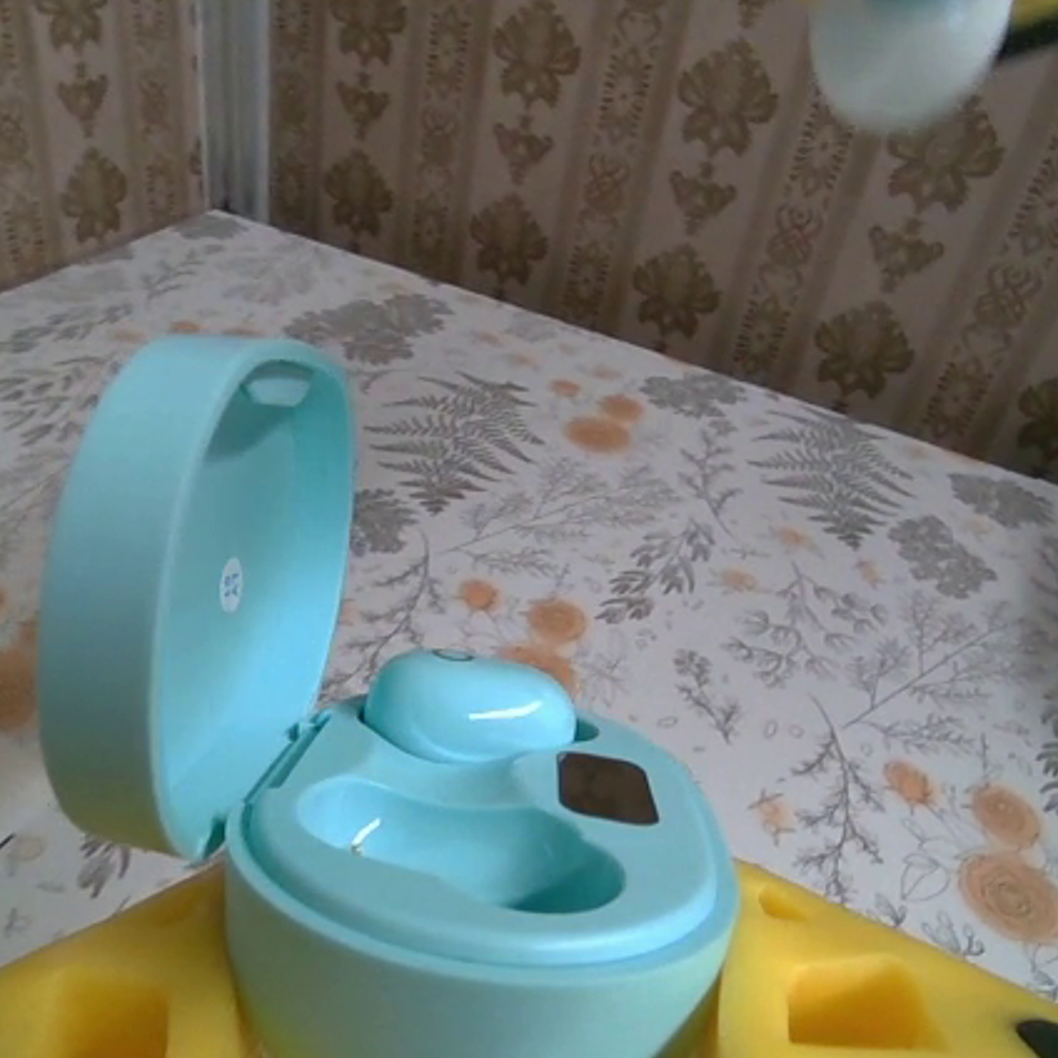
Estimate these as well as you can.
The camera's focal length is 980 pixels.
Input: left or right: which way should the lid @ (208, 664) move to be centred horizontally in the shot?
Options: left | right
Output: right
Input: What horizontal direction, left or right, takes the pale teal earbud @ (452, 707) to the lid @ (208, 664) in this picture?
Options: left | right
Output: left
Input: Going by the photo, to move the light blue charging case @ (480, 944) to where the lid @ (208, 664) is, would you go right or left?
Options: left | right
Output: left
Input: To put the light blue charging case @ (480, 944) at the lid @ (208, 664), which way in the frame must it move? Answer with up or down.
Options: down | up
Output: up
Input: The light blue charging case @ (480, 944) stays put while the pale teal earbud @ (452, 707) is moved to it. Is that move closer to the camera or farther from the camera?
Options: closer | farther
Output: closer
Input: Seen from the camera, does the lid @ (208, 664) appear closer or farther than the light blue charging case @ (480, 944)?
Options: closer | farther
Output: farther
